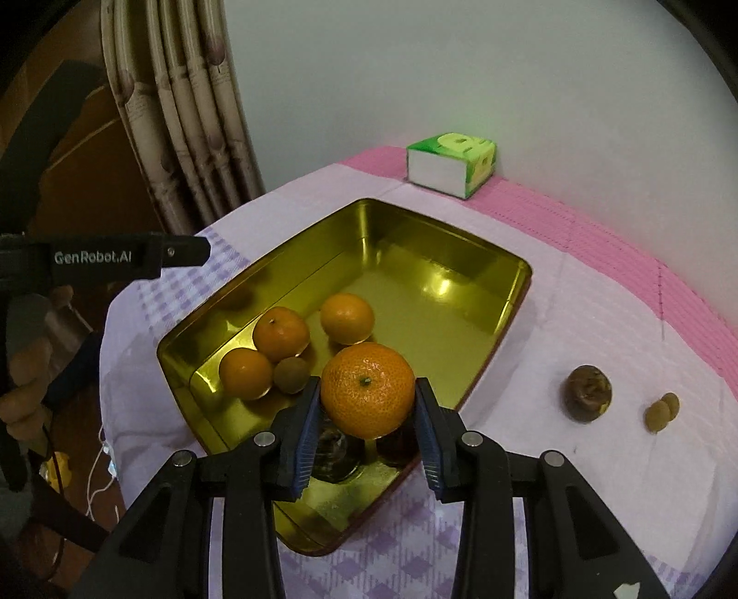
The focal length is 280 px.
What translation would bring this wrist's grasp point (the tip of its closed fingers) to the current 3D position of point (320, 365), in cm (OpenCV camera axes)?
(-3.4, -0.1, 6.6)

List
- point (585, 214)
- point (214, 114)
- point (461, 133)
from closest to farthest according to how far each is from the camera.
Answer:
point (585, 214) < point (461, 133) < point (214, 114)

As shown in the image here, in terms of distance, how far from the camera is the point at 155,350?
0.212 metres

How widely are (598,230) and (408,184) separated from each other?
0.952 feet

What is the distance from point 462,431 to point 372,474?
0.291ft

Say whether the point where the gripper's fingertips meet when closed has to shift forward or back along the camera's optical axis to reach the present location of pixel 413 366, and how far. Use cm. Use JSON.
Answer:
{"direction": "forward", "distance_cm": 6.1}

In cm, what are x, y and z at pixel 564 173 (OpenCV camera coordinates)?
(29.3, -21.1, 30.6)

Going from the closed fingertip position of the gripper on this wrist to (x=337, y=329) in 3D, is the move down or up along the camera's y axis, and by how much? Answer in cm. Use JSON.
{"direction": "up", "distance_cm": 2.7}

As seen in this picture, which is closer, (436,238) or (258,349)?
(258,349)

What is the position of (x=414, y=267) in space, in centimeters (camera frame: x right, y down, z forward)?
(4.3, -4.4, 25.2)

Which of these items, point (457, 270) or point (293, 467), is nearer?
point (293, 467)

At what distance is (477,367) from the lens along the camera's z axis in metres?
0.185

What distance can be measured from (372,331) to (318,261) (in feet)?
0.292

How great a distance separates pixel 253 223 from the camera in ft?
1.092

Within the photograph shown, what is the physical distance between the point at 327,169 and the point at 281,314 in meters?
0.352

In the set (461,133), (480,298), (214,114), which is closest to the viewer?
(480,298)

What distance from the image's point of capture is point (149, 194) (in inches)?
27.71

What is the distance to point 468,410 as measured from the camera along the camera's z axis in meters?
0.167

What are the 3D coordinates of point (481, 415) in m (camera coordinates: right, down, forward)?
(0.074, 0.065, 0.164)

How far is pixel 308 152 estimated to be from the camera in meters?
0.687

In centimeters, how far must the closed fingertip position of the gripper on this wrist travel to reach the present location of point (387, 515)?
7.6

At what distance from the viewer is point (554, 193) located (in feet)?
1.112

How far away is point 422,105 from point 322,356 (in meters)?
0.462

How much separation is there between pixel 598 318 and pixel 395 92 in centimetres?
49.3

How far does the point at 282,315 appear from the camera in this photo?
0.185m

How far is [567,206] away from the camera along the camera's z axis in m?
0.332
